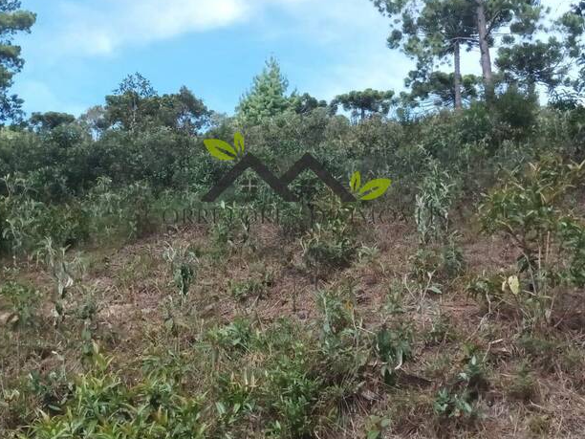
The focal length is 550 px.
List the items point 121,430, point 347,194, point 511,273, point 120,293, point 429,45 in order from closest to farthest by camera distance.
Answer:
point 121,430 < point 511,273 < point 120,293 < point 347,194 < point 429,45

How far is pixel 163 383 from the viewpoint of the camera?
2.35 m

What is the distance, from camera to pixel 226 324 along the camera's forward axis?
3.17 metres

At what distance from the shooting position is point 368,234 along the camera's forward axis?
4.17 m

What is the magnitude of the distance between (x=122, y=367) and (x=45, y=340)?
25.2 inches

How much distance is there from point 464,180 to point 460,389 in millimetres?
2673

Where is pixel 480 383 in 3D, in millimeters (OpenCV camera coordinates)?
(833, 725, 2442)

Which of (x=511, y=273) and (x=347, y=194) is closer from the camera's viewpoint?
(x=511, y=273)

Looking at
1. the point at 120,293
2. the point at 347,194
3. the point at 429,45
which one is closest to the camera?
the point at 120,293

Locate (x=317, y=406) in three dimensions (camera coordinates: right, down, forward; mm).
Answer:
(112, 823, 2435)

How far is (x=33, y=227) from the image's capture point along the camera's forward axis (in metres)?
4.31

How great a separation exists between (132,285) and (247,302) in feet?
2.82

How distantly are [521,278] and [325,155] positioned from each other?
9.03 feet

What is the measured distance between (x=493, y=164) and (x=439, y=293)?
224cm

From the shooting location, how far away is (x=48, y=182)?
5.73 m

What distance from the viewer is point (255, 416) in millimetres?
2389

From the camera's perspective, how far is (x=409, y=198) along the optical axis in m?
4.62

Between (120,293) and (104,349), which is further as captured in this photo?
(120,293)

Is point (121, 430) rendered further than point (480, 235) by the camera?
No

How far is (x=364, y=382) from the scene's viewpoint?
8.31 ft

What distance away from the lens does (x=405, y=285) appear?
2.99 metres

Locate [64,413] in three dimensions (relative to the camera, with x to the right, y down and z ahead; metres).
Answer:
(-1.02, 0.87, 2.48)

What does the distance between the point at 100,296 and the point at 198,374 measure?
1.23 meters
